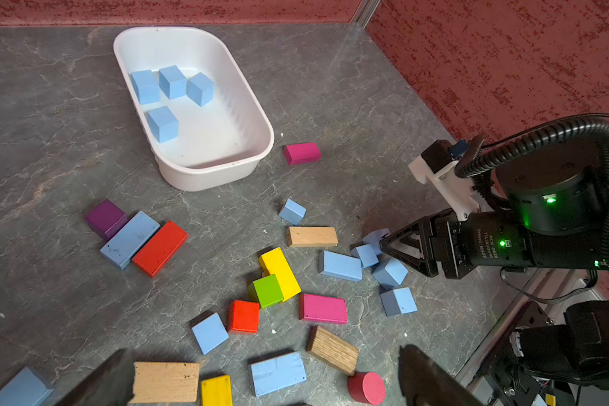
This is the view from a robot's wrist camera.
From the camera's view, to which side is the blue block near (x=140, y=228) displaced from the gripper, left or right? Left.
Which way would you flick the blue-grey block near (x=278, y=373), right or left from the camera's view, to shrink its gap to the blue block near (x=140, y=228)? Left.
